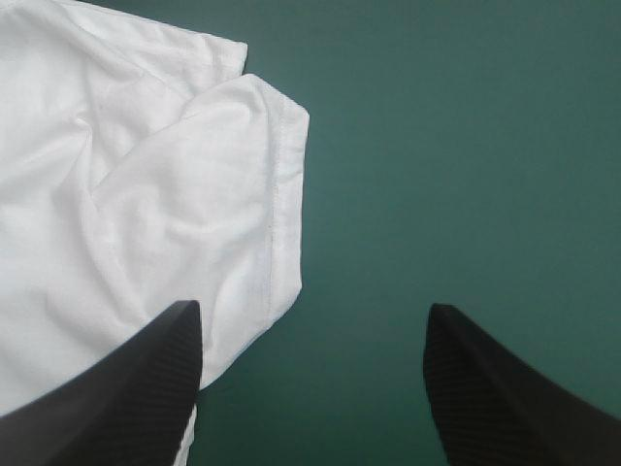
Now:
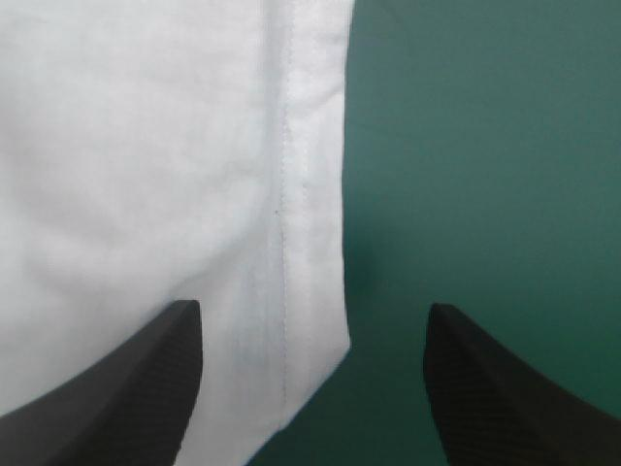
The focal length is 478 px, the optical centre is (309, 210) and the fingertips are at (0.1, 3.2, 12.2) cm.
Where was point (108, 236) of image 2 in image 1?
[198, 222]
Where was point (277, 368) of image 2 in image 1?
[266, 294]
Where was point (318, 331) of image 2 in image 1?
[287, 279]
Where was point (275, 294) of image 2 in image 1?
[267, 260]
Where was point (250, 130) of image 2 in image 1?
[260, 183]
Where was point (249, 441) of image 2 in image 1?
[250, 328]
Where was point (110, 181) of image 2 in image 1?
[201, 200]
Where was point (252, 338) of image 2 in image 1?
[255, 280]
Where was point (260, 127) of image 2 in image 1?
[264, 183]
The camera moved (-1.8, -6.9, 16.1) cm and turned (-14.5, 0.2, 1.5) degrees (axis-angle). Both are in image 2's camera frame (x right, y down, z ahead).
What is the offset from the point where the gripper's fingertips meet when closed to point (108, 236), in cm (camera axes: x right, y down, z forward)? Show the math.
Same point in image 1: (198, 222)
Lens distortion: small
With the camera's turn undone = (198, 222) rotated by (14.5, -0.2, -1.5) degrees = (192, 102)
Shift in y = 102 - 236 = -134 px
Pixels from centre = 102 - 210 = -108 px
Depth = (focal length × move down - pixels from centre × move ahead) / shift = (478 × (-6.9) - (-108) × 16.1) / (-134) = (-3298.2 - (-1738.8)) / (-134) = -1559.4 / (-134) = 11.6 cm
Right of the camera = (x - centre x) × depth / focal length = (108 - 309) × 11.6 / 478 = -4.9 cm
Down from the camera = (y - centre y) × depth / focal length = (236 - 210) × 11.6 / 478 = 0.6 cm
Offset = (right, down, depth) - fingertips = (-4.9, 0.6, 11.6) - (0.1, 3.2, 12.2) = (-5.0, -2.6, -0.6) cm
Is that point where the fingertips would close? no
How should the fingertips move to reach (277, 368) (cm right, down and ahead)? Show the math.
Same point in image 1: (266, 294)
Lens distortion: small
With the camera's turn undone = (266, 294) rotated by (14.5, -0.2, -1.5) degrees = (265, 173)
Shift in y = 173 - 368 = -195 px
Pixels from centre = 173 - 210 = -37 px
Depth = (focal length × move down - pixels from centre × move ahead) / shift = (478 × (-6.9) - (-37) × 16.1) / (-195) = (-3298.2 - (-595.7)) / (-195) = -2702.5 / (-195) = 13.9 cm
Right of the camera = (x - centre x) × depth / focal length = (277 - 309) × 13.9 / 478 = -0.9 cm
Down from the camera = (y - centre y) × depth / focal length = (368 - 210) × 13.9 / 478 = 4.6 cm
Offset = (right, down, depth) - fingertips = (-0.9, 4.6, 13.9) - (0.1, 3.2, 12.2) = (-1.0, 1.4, 1.7) cm
Is that point where the fingertips would close? no
